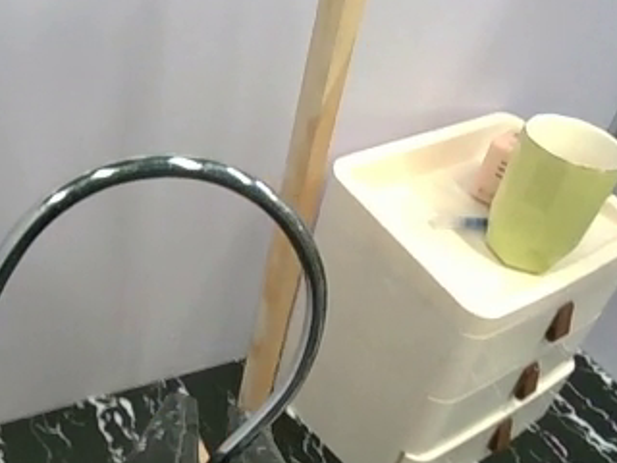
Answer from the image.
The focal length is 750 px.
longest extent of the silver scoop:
No silver scoop visible.
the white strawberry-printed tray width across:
Not in frame.
